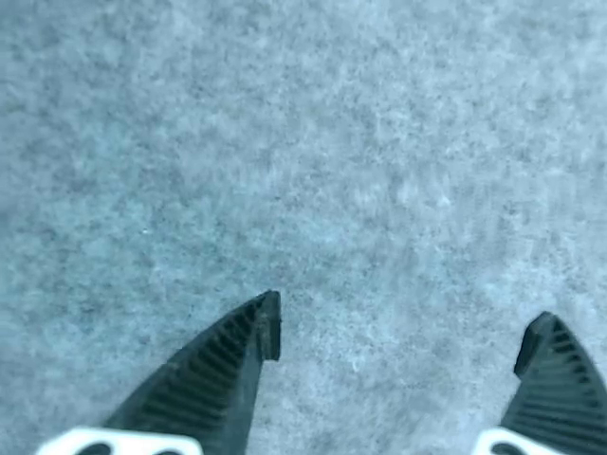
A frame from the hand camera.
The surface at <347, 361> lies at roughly 12.6 centimeters from the camera.
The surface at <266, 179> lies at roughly 12.5 centimeters from the camera.
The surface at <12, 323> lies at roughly 12.1 centimeters from the camera.
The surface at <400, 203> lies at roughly 12.8 centimeters from the camera.
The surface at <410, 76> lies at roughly 12.8 centimeters from the camera.
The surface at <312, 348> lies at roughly 12.5 centimeters from the camera.
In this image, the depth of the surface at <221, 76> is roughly 12.5 centimeters.
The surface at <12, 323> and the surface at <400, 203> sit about 11.6 centimeters from each other.
